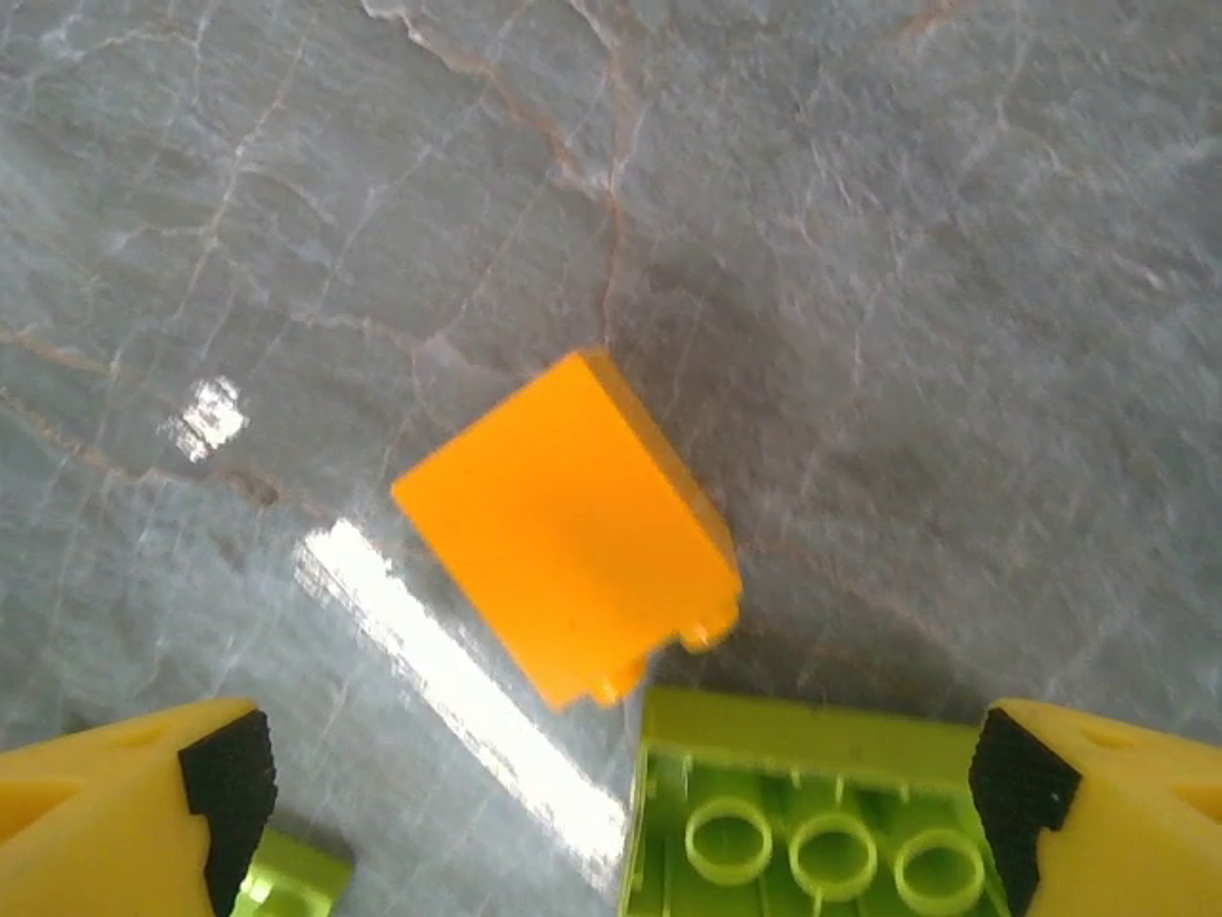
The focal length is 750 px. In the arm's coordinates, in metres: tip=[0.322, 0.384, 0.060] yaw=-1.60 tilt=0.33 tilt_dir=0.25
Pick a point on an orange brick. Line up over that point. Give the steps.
Orange brick: pixel (569, 541)
Spot straight below the gripper: (629, 690)
Error right in the picture ≈ -0.008 m
Error up in the picture ≈ 0.023 m
Picture right, in the arm's axes = (cos(yaw), sin(yaw)) = (cos(-1.60), sin(-1.60)) = (-0.029, -1.000)
Picture up, in the arm's axes = (-sin(yaw), cos(yaw)) = (1.000, -0.029)
Move = error right · picture right + error up · picture up = -0.008 · (-0.029, -1.000) + 0.023 · (1.000, -0.029) = (0.023, 0.007) m
New position = tip + move = (0.322, 0.384) + (0.023, 0.007) = (0.345, 0.391) m
Distance to move = √(0.023² + 0.007²) = 0.024 m
Lined up before the move (within 0.02 m)? 0.024 ≥ 0.02, so no
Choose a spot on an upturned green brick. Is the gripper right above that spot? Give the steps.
Upturned green brick: pixel (821, 831)
Spot straight below the gripper: (629, 690)
Error right in the picture ≈ 0.030 m
Error up in the picture ≈ -0.028 m
Picture right, in the arm's axes = (cos(yaw), sin(yaw)) = (cos(-1.60), sin(-1.60)) = (-0.029, -1.000)
Picture up, in the arm's axes = (-sin(yaw), cos(yaw)) = (1.000, -0.029)
Move = error right · picture right + error up · picture up = 0.030 · (-0.029, -1.000) + (-0.028) · (1.000, -0.029) = (-0.029, -0.029) m
New position = tip + move = (0.322, 0.384) + (-0.029, -0.029) = (0.293, 0.355) m
Distance to move = √((-0.029)² + (-0.029)²) = 0.041 m
Lined up (within 0.02 m)? 0.041 ≥ 0.02, so no
